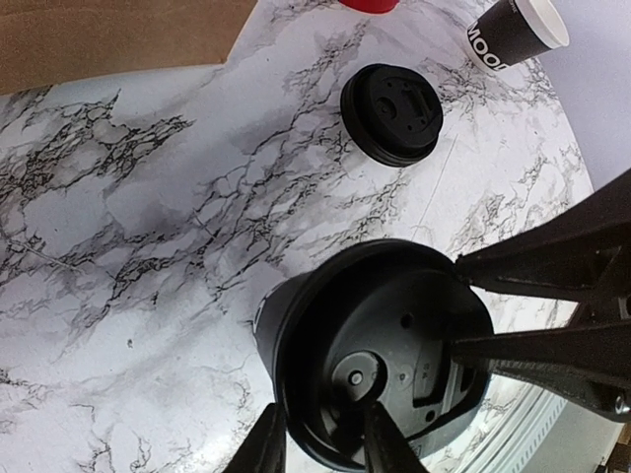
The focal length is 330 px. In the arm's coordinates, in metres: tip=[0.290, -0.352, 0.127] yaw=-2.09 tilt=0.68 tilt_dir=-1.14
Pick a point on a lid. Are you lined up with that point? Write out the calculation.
Lid: pixel (390, 107)
Spot straight below the gripper: (324, 416)
Error right in the image: about 0.103 m
Error up in the image: about 0.171 m
Image right, in the arm's axes = (cos(yaw), sin(yaw)) = (cos(-2.09), sin(-2.09)) = (-0.496, -0.868)
Image up, in the arm's axes = (-sin(yaw), cos(yaw)) = (0.868, -0.496)
Move = error right * image right + error up * image up = 0.103 * (-0.496, -0.868) + 0.171 * (0.868, -0.496) = (0.097, -0.174) m
Goal = tip + move = (0.290, -0.352) + (0.097, -0.174) = (0.387, -0.526) m
Distance to move = sqrt(0.097^2 + (-0.174)^2) = 0.199 m
Lined up (within 0.02 m)? 0.199 >= 0.02, so no
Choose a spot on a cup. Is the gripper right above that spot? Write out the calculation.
Cup: pixel (518, 30)
Spot straight below the gripper: (324, 416)
Error right in the image: about 0.243 m
Error up in the image: about 0.285 m
Image right, in the arm's axes = (cos(yaw), sin(yaw)) = (cos(-2.09), sin(-2.09)) = (-0.496, -0.868)
Image up, in the arm's axes = (-sin(yaw), cos(yaw)) = (0.868, -0.496)
Move = error right * image right + error up * image up = 0.243 * (-0.496, -0.868) + 0.285 * (0.868, -0.496) = (0.127, -0.352) m
Goal = tip + move = (0.290, -0.352) + (0.127, -0.352) = (0.417, -0.704) m
Distance to move = sqrt(0.127^2 + (-0.352)^2) = 0.374 m
Lined up (within 0.02 m)? 0.374 >= 0.02, so no
